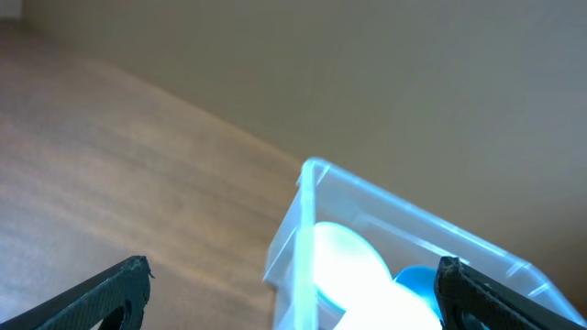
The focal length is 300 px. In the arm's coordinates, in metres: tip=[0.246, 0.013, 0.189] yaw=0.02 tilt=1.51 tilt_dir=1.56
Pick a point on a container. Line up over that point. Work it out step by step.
Container: pixel (413, 237)
Spot straight below the gripper: below the picture
Offset right in the picture: about 0.240 m
Offset up in the picture: about 0.235 m
Picture right, in the arm's axes = (cos(yaw), sin(yaw)) = (cos(0.02), sin(0.02)) = (1.000, 0.020)
Picture up, in the arm's axes = (-sin(yaw), cos(yaw)) = (-0.020, 1.000)
Move = offset right * picture right + offset up * picture up = 0.240 * (1.000, 0.020) + 0.235 * (-0.020, 1.000) = (0.235, 0.240) m
Target = tip + move = (0.246, 0.013) + (0.235, 0.240) = (0.481, 0.253) m
Length of the move = sqrt(0.235^2 + 0.240^2) = 0.336 m
Already lined up (within 0.02 m)? 0.336 >= 0.02, so no
